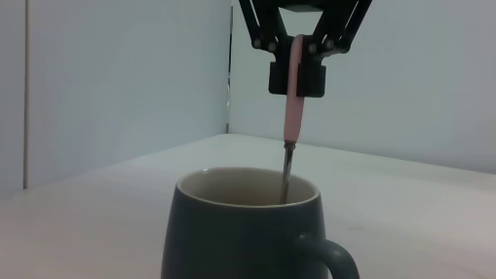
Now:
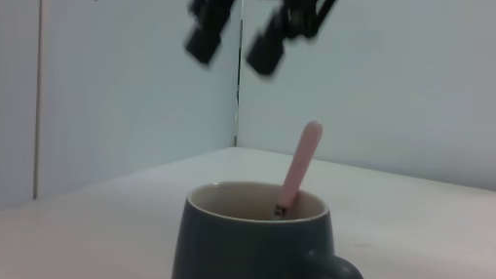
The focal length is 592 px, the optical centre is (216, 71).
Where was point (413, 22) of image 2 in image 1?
[403, 6]
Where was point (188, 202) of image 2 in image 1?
[178, 189]
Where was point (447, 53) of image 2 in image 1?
[438, 36]
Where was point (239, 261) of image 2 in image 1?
[229, 247]
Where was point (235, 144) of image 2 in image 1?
[227, 131]
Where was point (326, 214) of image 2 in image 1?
[317, 197]
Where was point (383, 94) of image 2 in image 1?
[374, 78]
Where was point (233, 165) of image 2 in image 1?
[224, 152]
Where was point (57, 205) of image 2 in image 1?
[48, 195]
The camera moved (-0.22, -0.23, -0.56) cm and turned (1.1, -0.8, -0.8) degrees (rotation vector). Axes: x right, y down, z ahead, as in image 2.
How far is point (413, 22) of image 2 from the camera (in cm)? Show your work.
Same point in image 1: (403, 6)
Lens distortion: small
Without the rotation = (403, 6) rotated by (-1.1, 0.8, 0.8) degrees = (413, 20)
Disparity in y = 20 - 22 = -2 px, too small to triangulate
Depth ≈ 83.2 cm
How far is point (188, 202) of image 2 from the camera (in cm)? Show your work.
Same point in image 1: (178, 189)
Lens distortion: small
Without the rotation = (178, 189) rotated by (-1.1, 0.8, 0.8) degrees = (184, 200)
Disparity in x = 184 - 188 = -4 px, too small to triangulate
Depth ≈ 31.9 cm
